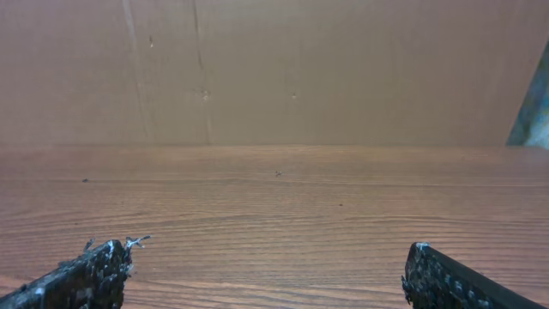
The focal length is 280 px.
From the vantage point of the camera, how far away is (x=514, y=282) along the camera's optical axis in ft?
0.960

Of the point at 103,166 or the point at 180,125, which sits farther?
the point at 180,125

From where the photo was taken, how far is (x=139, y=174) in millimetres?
525

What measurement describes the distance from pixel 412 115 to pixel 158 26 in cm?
55.4

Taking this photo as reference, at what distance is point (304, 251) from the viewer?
1.119 ft

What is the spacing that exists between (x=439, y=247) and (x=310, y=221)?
161mm

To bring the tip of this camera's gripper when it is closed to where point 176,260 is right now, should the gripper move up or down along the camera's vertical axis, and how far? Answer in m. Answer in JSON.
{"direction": "down", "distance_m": 0.093}

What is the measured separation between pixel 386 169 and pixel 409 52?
235mm

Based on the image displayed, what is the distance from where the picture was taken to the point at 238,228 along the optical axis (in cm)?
38.1

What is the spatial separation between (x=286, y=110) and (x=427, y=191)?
313 millimetres

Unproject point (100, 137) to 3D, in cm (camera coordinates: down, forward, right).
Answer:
(-3.6, 65.7, -40.7)

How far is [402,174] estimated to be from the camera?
1.650ft

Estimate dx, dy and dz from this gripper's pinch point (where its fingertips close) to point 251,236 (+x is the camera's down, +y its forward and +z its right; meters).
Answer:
(0.075, 0.272, -0.027)

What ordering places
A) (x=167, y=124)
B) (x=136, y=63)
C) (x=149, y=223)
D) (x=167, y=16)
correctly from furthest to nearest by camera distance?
(x=167, y=124) > (x=136, y=63) > (x=167, y=16) > (x=149, y=223)

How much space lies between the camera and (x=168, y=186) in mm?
484

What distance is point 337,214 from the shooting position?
1.326ft

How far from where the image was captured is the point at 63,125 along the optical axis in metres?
0.650

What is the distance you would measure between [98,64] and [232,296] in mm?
558

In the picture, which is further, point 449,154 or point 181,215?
point 449,154

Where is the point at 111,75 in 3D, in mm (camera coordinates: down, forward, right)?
(-166, 596, -345)

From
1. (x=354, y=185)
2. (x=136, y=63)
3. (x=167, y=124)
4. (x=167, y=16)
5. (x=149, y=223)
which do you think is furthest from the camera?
(x=167, y=124)

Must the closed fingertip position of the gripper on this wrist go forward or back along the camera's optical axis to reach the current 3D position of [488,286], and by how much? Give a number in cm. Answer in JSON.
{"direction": "back", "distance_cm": 3.0}

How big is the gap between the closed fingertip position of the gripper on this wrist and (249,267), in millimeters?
247

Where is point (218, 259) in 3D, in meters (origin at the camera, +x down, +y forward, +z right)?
(0.127, 0.331, -0.064)

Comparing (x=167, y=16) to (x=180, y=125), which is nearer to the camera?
(x=167, y=16)

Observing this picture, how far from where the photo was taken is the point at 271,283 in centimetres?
29.9

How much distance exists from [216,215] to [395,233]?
248mm
